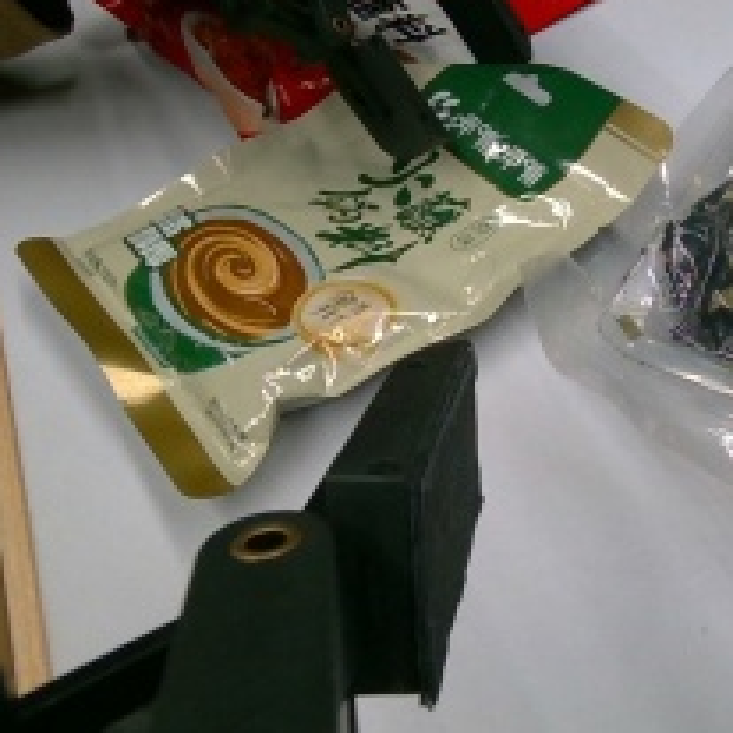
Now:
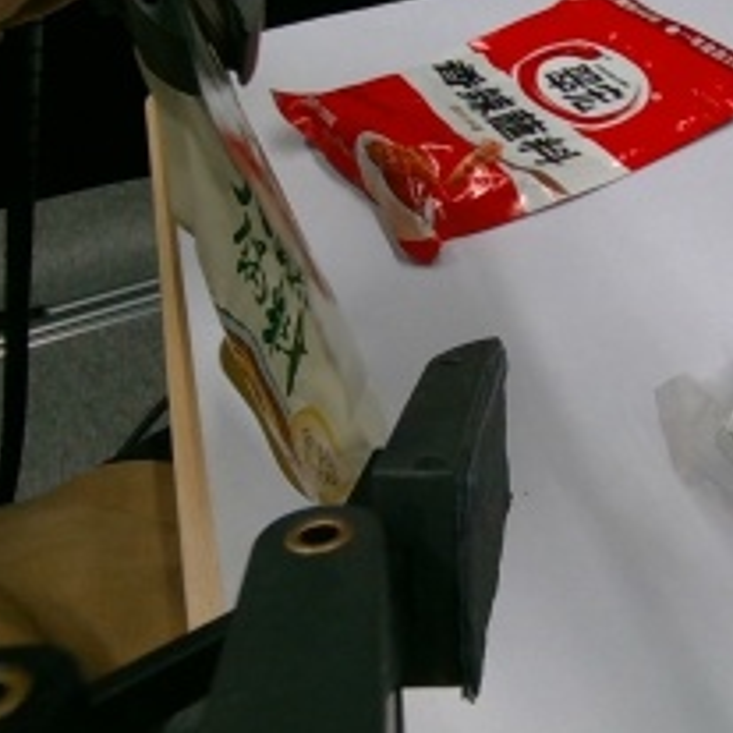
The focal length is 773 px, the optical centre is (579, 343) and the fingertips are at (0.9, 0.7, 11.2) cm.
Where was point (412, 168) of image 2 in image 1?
[247, 49]
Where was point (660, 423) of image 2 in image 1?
[532, 309]
